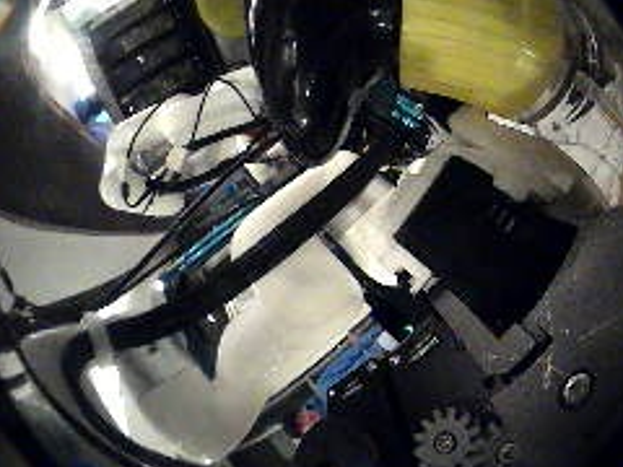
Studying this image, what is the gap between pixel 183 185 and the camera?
0.361 m

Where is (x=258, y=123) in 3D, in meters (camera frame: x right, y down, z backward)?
(-0.106, -0.212, -0.343)

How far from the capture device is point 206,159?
53.1 centimetres

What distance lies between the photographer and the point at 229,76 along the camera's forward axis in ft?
1.156

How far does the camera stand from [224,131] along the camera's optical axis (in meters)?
0.315

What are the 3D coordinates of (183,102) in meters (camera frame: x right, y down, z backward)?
(-0.240, -0.234, -0.276)

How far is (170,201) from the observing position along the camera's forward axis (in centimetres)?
37.5

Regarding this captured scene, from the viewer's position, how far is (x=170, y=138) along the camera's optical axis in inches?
11.68

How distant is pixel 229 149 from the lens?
0.615 meters

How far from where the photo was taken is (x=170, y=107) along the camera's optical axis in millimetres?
277

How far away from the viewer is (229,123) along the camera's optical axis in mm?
353
